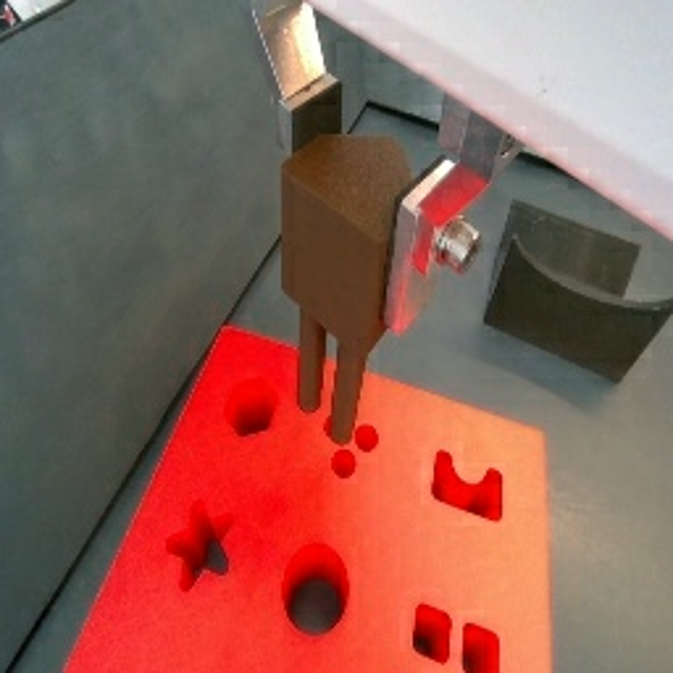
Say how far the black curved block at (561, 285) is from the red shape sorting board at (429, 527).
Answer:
approximately 0.193 m
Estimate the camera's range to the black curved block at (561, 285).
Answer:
approximately 0.327 m
